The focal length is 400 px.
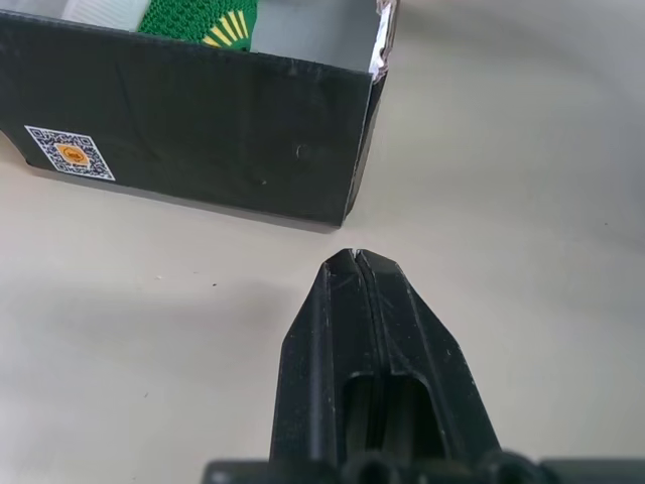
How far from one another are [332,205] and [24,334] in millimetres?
108

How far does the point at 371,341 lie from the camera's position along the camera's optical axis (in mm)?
65

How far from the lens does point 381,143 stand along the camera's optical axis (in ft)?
0.589

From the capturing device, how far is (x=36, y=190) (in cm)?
15.1

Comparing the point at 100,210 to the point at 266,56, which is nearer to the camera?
the point at 266,56

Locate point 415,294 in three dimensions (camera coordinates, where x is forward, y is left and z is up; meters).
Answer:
(0.077, -0.018, -0.010)

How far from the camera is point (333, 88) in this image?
0.101m

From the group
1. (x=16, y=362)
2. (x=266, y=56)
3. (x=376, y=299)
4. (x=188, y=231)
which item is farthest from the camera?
(x=188, y=231)

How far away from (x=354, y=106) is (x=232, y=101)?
3.3 centimetres

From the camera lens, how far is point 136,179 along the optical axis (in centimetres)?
14.7

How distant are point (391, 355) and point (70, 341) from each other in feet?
0.363

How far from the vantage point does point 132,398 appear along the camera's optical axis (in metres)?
0.118

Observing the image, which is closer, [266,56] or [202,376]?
[266,56]

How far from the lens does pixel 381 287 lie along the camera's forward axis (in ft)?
0.254

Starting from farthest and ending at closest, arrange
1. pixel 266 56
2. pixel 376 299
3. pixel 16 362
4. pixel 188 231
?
pixel 188 231 → pixel 16 362 → pixel 266 56 → pixel 376 299

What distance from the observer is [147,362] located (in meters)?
0.124

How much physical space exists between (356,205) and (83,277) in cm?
10.4

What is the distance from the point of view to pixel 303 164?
0.125 meters

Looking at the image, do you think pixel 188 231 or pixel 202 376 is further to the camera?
pixel 188 231

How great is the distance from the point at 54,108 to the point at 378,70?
0.100 m

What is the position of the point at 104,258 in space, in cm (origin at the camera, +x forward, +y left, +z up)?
(13.9, 7.7, -0.5)

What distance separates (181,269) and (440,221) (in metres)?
0.102

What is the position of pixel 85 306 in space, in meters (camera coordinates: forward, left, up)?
(0.131, 0.079, -0.021)
